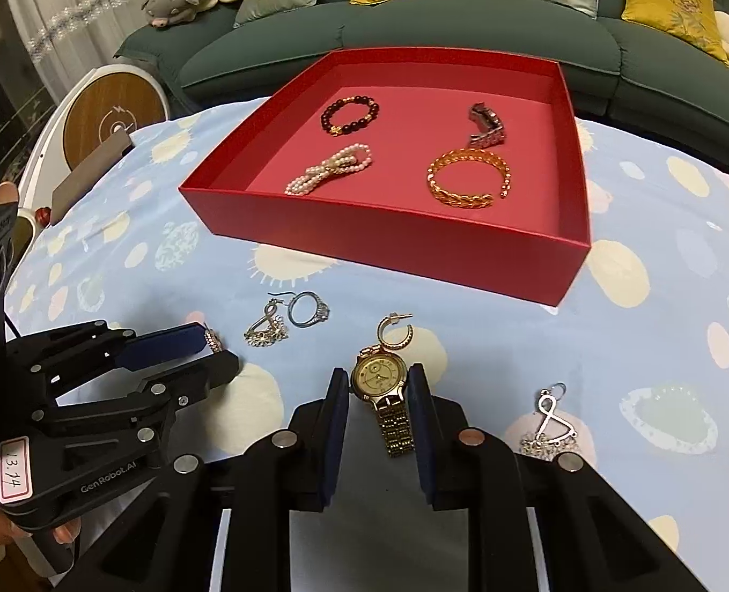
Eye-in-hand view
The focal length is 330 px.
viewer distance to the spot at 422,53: 0.259m
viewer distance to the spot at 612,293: 0.144m
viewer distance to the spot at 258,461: 0.069m
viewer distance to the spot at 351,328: 0.168m
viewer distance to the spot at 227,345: 0.178m
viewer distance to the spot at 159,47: 0.811m
